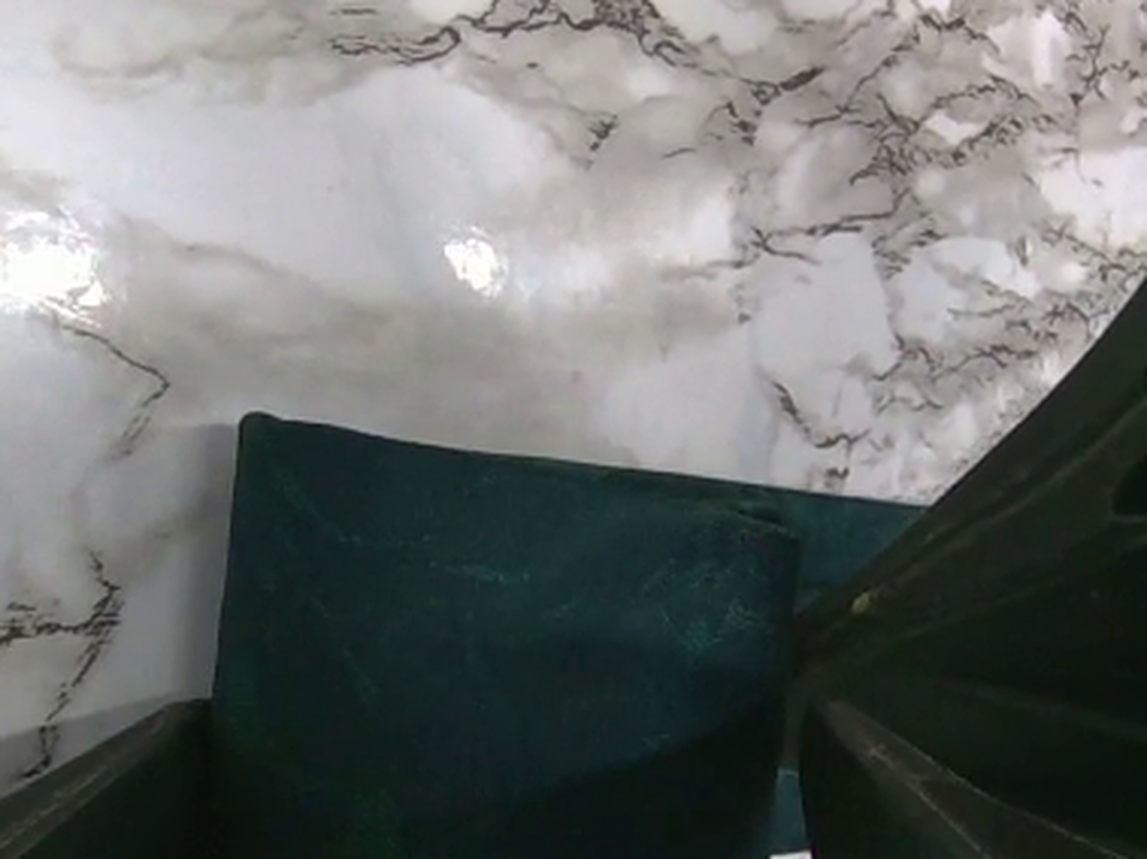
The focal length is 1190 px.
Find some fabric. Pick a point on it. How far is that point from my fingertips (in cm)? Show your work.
Where the fingertips would meet: at (501, 732), depth: about 14.9 cm
Fabric: at (500, 672), depth: about 13.5 cm
Ahead = object depth - fingertip depth = 13.5 - 14.9 = -1.4 cm
Right of the fingertips: about 0.0 cm
Down from the fingertips: about -0.8 cm
Straight-line distance = sqrt(ahead^2 + right^2 + down^2) = sqrt((-1.4)^2 + 0.0^2 + (-0.8)^2) = 1.6 cm
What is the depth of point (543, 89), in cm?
17.9
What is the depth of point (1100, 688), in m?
0.150
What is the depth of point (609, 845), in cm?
14.1
